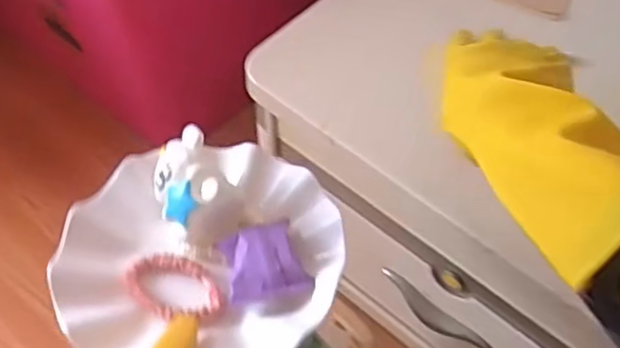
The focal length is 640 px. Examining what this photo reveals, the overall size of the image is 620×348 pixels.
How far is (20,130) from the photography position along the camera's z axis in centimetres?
105.6

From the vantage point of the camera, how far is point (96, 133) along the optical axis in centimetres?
104.3

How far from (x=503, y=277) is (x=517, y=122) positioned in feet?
0.852

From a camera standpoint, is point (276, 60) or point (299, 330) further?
point (276, 60)

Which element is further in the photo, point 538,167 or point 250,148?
point 250,148

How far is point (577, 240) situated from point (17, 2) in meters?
1.013

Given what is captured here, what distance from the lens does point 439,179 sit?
2.122 feet

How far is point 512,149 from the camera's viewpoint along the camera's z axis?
38.1 cm

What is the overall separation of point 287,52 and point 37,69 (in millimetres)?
616

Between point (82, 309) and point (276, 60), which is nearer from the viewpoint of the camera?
point (82, 309)

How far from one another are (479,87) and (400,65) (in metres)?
0.283

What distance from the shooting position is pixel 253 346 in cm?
37.7

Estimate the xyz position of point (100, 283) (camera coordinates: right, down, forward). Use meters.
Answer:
(-0.136, 0.072, 0.416)

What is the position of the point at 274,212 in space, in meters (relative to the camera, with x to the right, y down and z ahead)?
(-0.025, 0.027, 0.450)

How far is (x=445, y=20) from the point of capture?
0.705 metres

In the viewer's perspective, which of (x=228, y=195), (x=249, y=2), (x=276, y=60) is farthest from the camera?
(x=249, y=2)

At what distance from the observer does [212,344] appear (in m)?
0.380

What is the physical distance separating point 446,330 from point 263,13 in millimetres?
500

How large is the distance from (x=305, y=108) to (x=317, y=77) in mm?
39

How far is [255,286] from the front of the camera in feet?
1.303

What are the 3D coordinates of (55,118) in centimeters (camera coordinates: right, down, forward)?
(-42.1, -9.2, 105.8)

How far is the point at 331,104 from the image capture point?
0.660 metres

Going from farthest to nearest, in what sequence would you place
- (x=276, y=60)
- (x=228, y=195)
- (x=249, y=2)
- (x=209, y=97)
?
(x=209, y=97)
(x=249, y=2)
(x=276, y=60)
(x=228, y=195)
